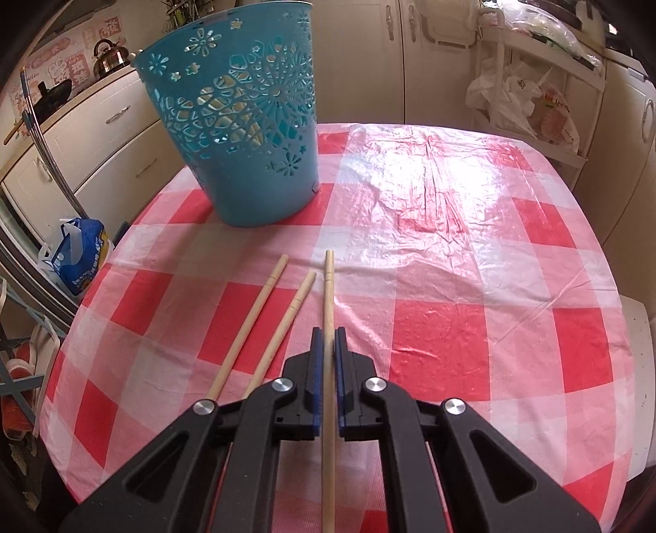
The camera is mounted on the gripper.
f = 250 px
I want the one farther from the camera, the surface at (521, 220) or the surface at (509, 412).
The surface at (521, 220).
From where the camera stands, is the surface at (413, 167) or the surface at (254, 146) closer?
The surface at (254, 146).
Which is at less depth: the surface at (238, 281) or the surface at (312, 351)?
The surface at (312, 351).
Looking at this photo, what's the depth of the surface at (375, 313)?
13.9 cm.
